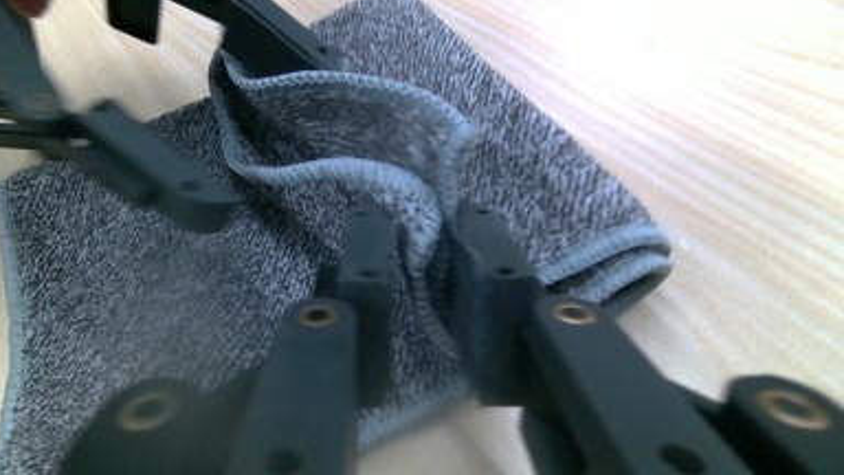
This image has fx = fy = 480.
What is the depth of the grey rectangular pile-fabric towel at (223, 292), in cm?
13.6
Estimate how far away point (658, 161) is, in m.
0.15
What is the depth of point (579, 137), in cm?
15.9
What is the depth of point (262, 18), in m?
0.13
